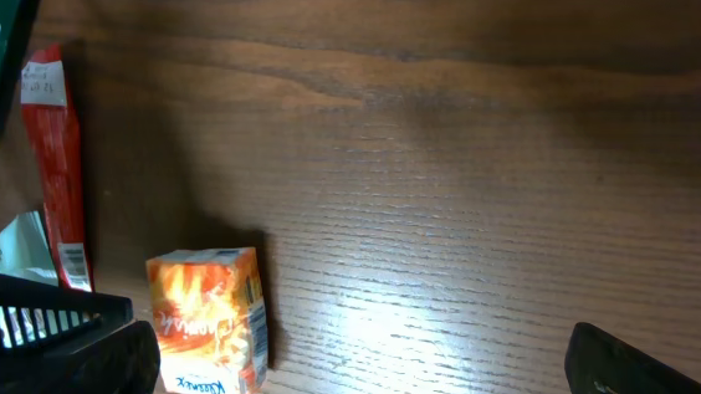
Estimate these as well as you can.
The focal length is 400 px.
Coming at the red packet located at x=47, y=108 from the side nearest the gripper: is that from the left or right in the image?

right

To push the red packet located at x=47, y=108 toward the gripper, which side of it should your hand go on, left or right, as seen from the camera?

left

